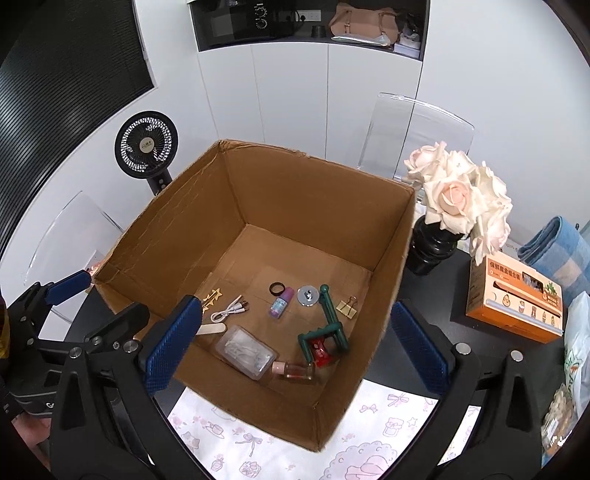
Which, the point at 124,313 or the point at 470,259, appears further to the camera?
the point at 470,259

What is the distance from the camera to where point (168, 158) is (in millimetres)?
661

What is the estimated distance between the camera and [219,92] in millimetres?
1209

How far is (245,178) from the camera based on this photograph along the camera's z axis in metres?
0.36

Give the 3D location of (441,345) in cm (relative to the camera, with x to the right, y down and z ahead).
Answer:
(6.0, 4.6, 7.1)

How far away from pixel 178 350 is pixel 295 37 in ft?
4.57

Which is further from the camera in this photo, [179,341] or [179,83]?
[179,83]

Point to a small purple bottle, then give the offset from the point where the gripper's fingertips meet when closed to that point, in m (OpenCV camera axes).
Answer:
(280, 303), offset (-0.026, 0.078, 0.232)

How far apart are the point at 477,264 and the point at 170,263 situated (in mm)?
461

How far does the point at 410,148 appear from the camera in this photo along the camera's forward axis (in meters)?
0.99

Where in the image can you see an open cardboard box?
[394, 265]

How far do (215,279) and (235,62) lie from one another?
123.1 cm

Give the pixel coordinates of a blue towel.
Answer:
[557,244]

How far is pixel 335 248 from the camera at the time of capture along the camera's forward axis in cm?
40.3

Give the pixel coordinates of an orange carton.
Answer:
(516, 295)

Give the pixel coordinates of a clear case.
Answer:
(245,351)

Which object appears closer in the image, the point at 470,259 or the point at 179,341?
the point at 179,341

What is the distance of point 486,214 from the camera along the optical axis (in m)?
0.22

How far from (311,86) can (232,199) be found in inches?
35.79

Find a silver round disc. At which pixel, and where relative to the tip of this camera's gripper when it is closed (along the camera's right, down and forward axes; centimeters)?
[308,295], offset (2.1, 7.0, 25.4)

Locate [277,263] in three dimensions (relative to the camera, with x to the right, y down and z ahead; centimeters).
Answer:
(-3.5, 5.5, 42.4)

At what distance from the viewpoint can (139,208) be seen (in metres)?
1.18

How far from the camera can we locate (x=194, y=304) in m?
0.10
